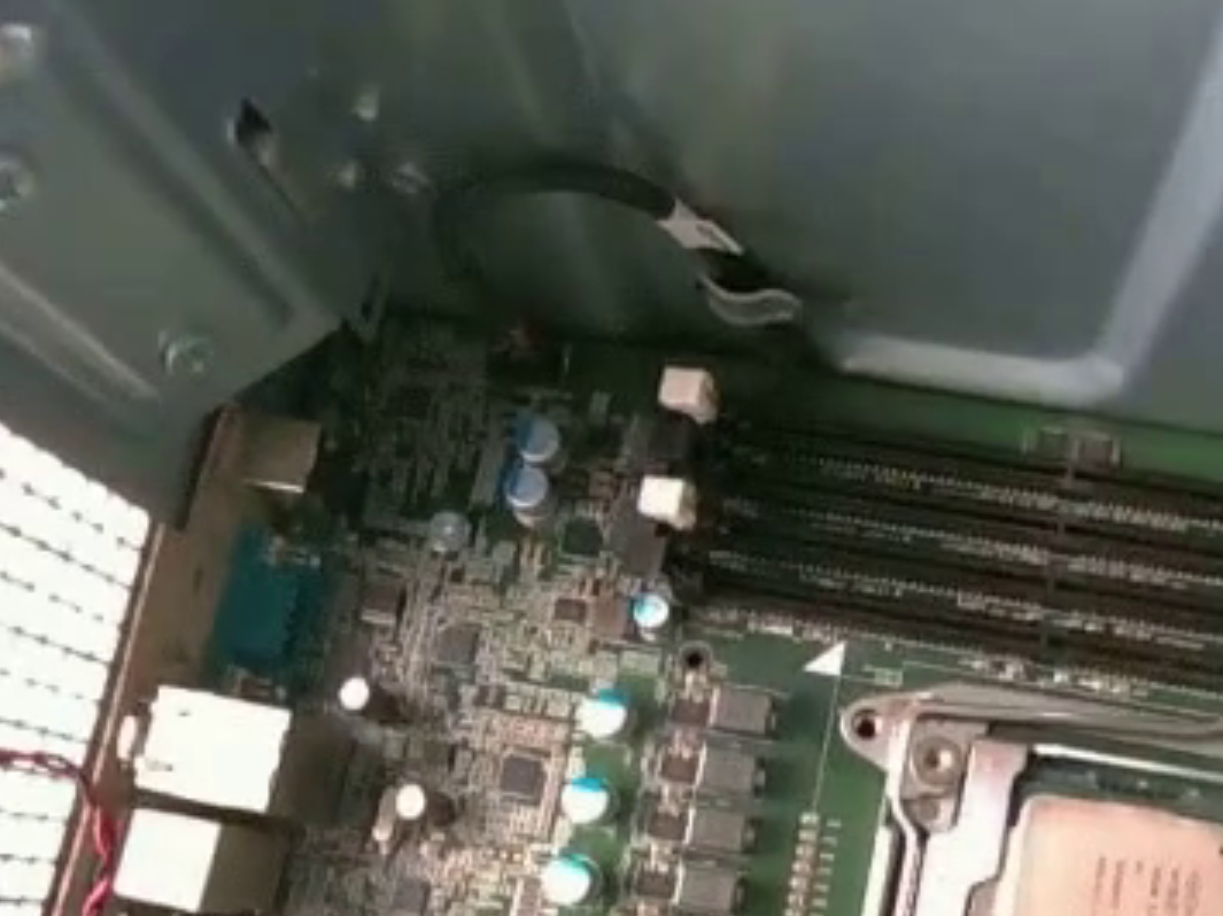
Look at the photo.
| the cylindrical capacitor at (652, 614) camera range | 23.8 cm. |
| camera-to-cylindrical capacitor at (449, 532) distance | 25.0 cm. |
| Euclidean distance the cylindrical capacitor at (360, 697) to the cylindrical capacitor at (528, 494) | 4.6 cm. |
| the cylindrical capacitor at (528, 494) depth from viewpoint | 24.4 cm. |
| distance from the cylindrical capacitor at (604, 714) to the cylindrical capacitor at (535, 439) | 5.2 cm. |
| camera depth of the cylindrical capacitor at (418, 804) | 23.0 cm. |
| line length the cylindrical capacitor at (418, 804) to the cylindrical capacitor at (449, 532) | 5.1 cm. |
